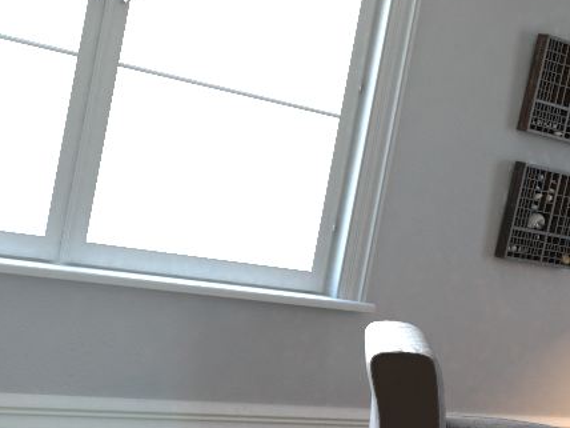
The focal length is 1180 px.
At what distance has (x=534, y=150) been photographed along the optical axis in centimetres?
510

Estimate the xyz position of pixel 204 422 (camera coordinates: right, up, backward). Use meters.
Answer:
(-0.29, -0.74, -4.21)

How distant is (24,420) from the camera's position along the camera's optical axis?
12.4 ft

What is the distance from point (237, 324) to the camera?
4.27m

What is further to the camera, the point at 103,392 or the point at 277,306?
the point at 277,306

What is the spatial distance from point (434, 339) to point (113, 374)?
1.50m

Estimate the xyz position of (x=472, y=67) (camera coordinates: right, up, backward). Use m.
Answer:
(0.76, 0.60, -4.81)

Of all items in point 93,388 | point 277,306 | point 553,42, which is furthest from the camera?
point 553,42

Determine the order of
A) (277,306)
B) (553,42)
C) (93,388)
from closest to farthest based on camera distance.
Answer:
1. (93,388)
2. (277,306)
3. (553,42)

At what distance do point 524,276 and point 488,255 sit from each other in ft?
0.84

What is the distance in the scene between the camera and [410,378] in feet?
10.4

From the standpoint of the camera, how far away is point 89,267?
3934mm

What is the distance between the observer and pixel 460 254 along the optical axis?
4905 mm

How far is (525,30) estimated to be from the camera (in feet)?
16.3

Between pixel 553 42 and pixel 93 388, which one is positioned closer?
pixel 93 388

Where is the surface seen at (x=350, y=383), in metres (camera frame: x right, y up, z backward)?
(0.26, -0.66, -4.63)

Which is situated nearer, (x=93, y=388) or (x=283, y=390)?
(x=93, y=388)

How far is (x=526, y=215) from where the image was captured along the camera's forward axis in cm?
502

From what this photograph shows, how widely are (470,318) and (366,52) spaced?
124 cm

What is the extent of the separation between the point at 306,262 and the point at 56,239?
1.19m

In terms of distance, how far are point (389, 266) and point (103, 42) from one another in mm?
1525

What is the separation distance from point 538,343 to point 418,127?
125 cm

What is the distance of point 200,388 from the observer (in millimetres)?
4206
